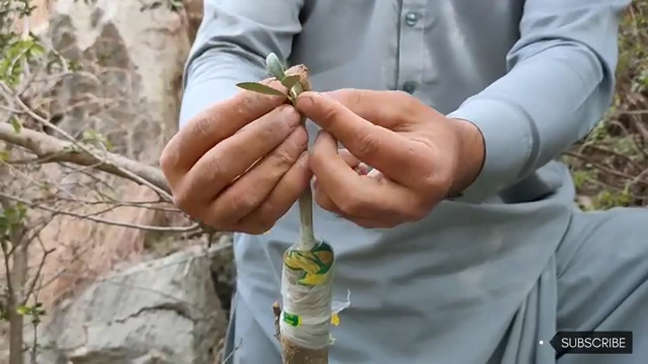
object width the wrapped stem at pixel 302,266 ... 3.4 centimeters
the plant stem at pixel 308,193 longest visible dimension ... 12.3 centimeters
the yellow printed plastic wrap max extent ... 6.7 centimeters
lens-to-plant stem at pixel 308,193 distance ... 86.1 centimeters
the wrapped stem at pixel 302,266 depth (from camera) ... 86.0 centimeters
